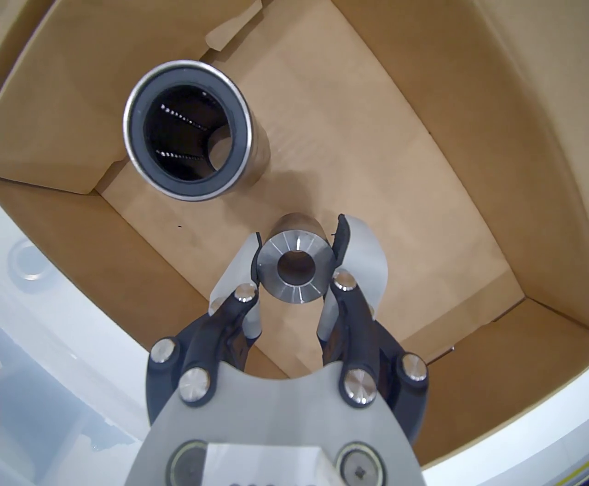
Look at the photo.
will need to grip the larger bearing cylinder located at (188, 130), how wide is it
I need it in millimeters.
Width-wise, the larger bearing cylinder located at (188, 130) comes in at 49 millimeters.

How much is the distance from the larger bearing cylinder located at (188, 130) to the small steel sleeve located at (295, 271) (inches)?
The small steel sleeve located at (295, 271) lies at a distance from the larger bearing cylinder located at (188, 130) of about 3.5 inches.

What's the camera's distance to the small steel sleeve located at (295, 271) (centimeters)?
The camera is separated from the small steel sleeve located at (295, 271) by 10.9 centimeters.

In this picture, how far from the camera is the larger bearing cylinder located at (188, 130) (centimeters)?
From the viewpoint of this photo, the larger bearing cylinder located at (188, 130) is 11.1 centimeters away.

